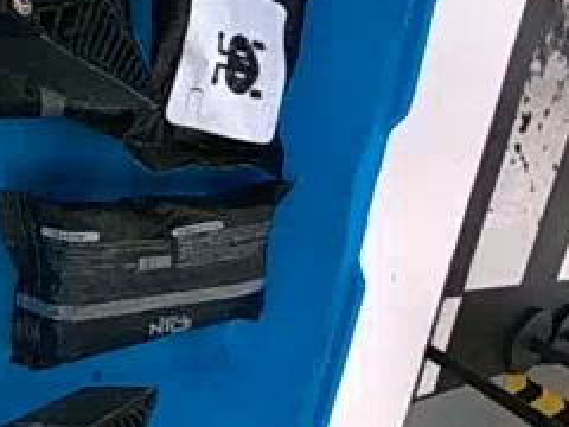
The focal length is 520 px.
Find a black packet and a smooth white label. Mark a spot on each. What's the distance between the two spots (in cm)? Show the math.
Black packet: pixel (141, 266), depth ≈ 22.9 cm
Smooth white label: pixel (228, 88), depth ≈ 22.6 cm
Difference across the image ≈ 8.8 cm
Depth difference = 22.9 - 22.6 = 0.3 cm
Straight-line distance = sqrt(difference across the image^2 + depth difference^2) = sqrt(8.8^2 + 0.3^2) = 8.8 cm
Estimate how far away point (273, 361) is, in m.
0.298
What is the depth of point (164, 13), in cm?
20.4
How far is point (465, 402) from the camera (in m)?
2.191
